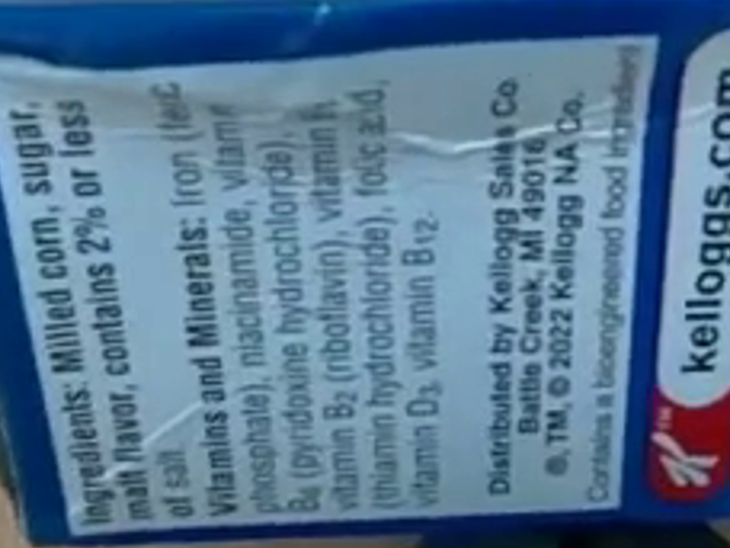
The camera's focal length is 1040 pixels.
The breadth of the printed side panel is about 4 centimetres.
